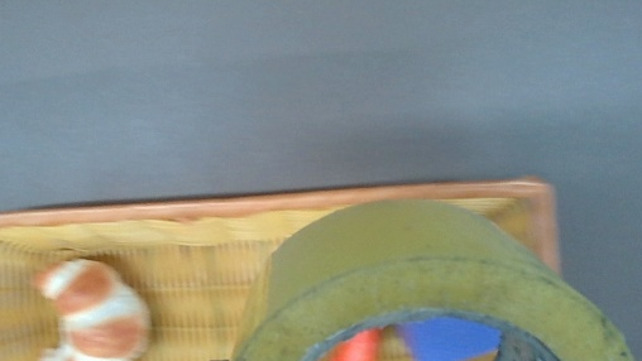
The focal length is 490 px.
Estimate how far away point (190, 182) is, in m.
0.368
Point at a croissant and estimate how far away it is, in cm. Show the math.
Position in the image: (94, 323)
Edges: (59, 325), (150, 328)
Apparent span = √((150 − 59)² + (328 − 325)²) = 91 px
Actual span ≈ 6.1 cm
Depth = focal length × actual span / apparent span = 490 × 6.1 / 91 = 32.8 cm
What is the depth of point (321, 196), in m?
0.307
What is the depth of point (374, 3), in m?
0.348
